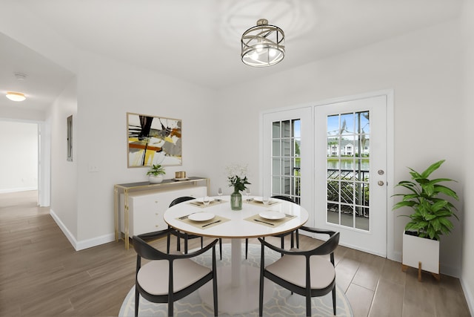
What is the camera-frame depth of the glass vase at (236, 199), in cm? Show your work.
Edge pixels: (236, 188), (236, 210)
True span parallel to the image plane ≈ 21.2 cm
Span in pixels = 210 − 188 = 22 px
Focal length ≈ 220 px
Distance = focal length × true span / span in pixels = 220 × 21.2 / 22 = 212.0 cm
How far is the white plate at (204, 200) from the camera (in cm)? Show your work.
Edge pixels: (196, 202), (214, 198)
True span parallel to the image plane ≈ 20.6 cm
Span in pixels = √((214 − 196)² + (202 − 198)²) = 18 px
Distance = focal length × true span / span in pixels = 220 × 20.6 / 18 = 251.8 cm
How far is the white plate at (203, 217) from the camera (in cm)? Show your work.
Edge pixels: (187, 217), (215, 215)
True span parallel to the image plane ≈ 23.6 cm
Span in pixels = √((215 − 187)² + (217 − 215)²) = 28 px
Distance = focal length × true span / span in pixels = 220 × 23.6 / 28 = 185.4 cm
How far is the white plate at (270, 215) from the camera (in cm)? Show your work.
Edge pixels: (258, 214), (285, 216)
True span parallel to the image plane ≈ 23.2 cm
Span in pixels = √((285 − 258)² + (216 − 214)²) = 27 px
Distance = focal length × true span / span in pixels = 220 × 23.2 / 27 = 189.0 cm
